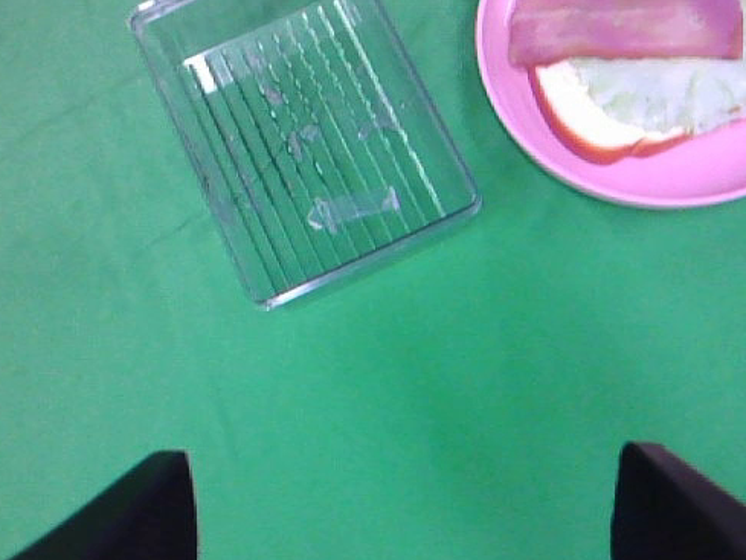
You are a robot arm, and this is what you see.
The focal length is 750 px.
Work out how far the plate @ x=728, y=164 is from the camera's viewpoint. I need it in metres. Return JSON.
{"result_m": 0.426}
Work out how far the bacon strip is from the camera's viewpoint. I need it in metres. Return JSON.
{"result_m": 0.419}
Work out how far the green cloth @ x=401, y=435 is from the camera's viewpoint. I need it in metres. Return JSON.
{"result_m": 0.417}
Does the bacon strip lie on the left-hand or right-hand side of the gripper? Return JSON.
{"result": "right"}
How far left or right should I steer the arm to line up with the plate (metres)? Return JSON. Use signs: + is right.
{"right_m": 0.188}
